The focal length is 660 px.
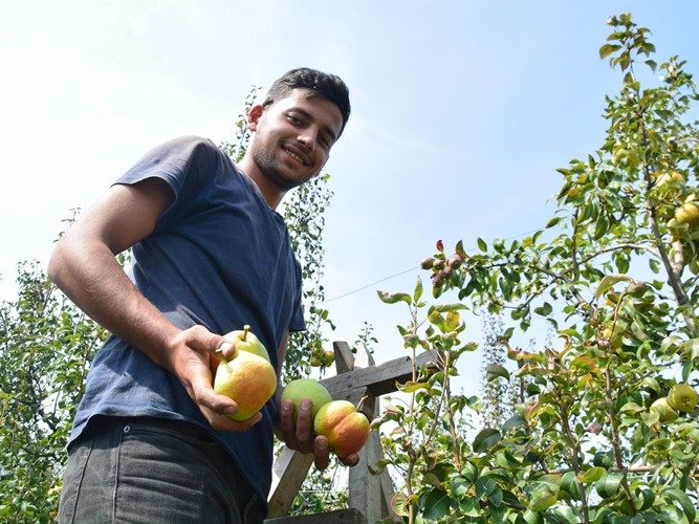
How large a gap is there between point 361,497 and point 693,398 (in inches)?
43.9

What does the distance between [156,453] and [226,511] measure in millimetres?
210

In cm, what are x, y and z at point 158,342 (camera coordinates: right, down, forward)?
(-34, 14, 118)

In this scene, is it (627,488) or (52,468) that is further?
(52,468)

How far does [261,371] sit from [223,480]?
0.85 ft

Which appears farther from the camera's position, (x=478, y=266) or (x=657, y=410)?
(x=478, y=266)

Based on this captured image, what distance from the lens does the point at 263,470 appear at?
142 cm

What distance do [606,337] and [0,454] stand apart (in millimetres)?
3898

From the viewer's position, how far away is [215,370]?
121 centimetres

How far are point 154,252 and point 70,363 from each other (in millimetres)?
2922

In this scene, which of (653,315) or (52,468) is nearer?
(653,315)

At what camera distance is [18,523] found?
3671mm

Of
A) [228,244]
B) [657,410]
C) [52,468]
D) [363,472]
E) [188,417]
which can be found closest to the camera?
[188,417]

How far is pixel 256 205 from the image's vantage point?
64.5 inches

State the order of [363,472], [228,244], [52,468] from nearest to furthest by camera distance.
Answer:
1. [228,244]
2. [363,472]
3. [52,468]

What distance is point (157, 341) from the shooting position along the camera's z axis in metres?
1.18

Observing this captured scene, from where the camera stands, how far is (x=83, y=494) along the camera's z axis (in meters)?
1.15

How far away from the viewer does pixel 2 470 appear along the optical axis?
4073mm

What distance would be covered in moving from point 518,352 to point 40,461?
12.1 feet

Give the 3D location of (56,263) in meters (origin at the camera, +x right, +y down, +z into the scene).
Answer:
(-0.55, 0.00, 1.25)

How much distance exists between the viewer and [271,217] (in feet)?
5.56

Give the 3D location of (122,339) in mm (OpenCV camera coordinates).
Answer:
(-423, 143, 1238)

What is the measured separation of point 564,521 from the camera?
1.35m
